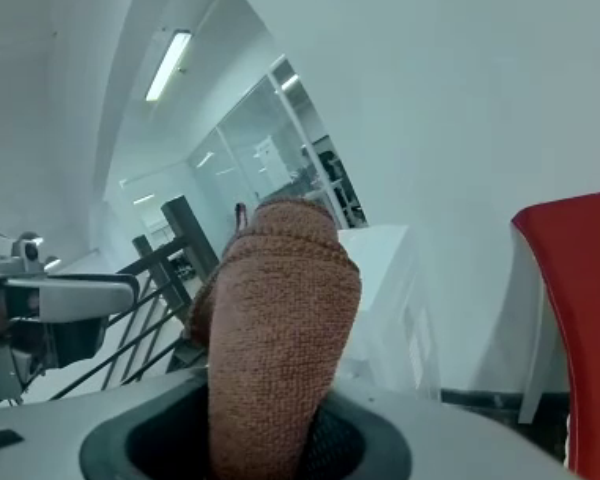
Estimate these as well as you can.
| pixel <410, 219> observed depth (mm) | 664 |
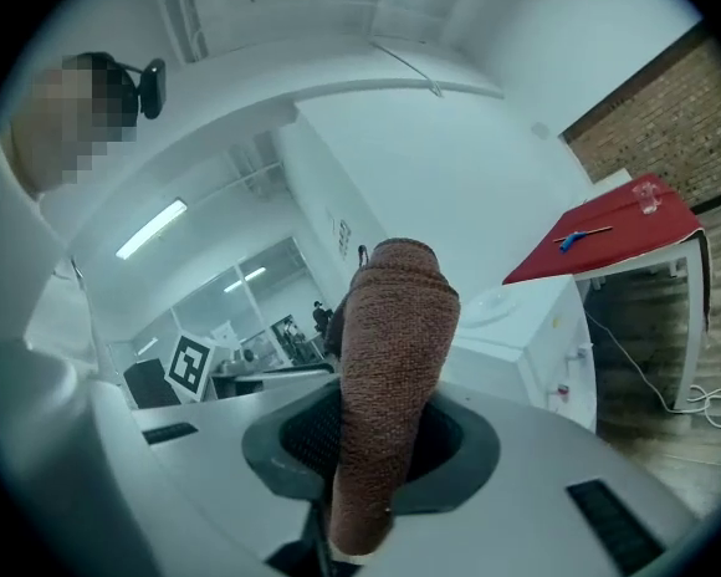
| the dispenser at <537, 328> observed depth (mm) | 243 |
